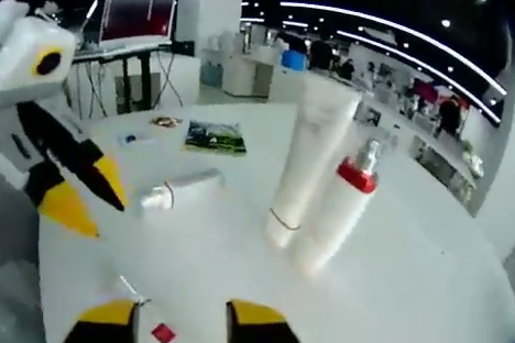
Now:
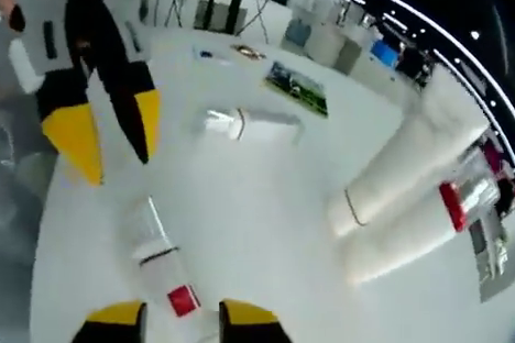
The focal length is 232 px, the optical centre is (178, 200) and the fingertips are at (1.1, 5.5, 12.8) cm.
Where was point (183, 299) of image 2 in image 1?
[164, 332]
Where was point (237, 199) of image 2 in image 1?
[185, 253]
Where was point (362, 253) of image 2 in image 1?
[306, 249]
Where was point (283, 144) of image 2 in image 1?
[212, 195]
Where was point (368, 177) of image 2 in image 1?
[281, 193]
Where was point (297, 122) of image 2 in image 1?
[218, 173]
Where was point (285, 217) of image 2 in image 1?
[229, 250]
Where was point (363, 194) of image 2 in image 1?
[284, 205]
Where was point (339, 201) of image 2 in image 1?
[270, 218]
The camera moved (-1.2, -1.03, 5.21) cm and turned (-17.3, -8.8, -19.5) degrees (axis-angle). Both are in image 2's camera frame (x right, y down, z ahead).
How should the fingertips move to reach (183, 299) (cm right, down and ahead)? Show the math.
Same point in image 1: (164, 332)
Lens distortion: too large to triangulate
Estimated depth ≈ 11.9 cm
Right of the camera ≈ 0.3 cm
Down from the camera ≈ 5.4 cm
Offset = (right, down, depth) − fingertips = (0.3, 5.4, 11.9) − (1.1, 5.5, 12.8) = (-0.8, -0.1, -0.9) cm
Between the fingers? yes
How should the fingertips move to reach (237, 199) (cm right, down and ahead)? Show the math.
Same point in image 1: (185, 253)
Lens distortion: small
Without the rotation = (185, 253) rotated by (17.3, 8.8, 19.5) degrees = (214, 189)
Parallax in x = 214 − 237 = -23 px
Pixels from centre = 214 − 178 = 36 px
Depth = (focal length × move right − pixels from centre × move ahead) ÷ parallax = (232 × (-1.2) − 36 × 5.21) ÷ (-23) = (-278.4 − 187.56) ÷ (-23) = -465.96 ÷ (-23) = 20.3 cm
Right of the camera = (x − centre x) × depth ÷ focal length = (237 − 178) × 20.3 ÷ 232 = 5.2 cm
Down from the camera = (y − centre y) × depth ÷ focal length = (199 − 200) × 20.3 ÷ 232 = -0.1 cm
Offset = (right, down, depth) − fingertips = (5.2, -0.1, 20.3) − (1.1, 5.5, 12.8) = (4.1, -5.6, 7.5) cm
Between the fingers? no
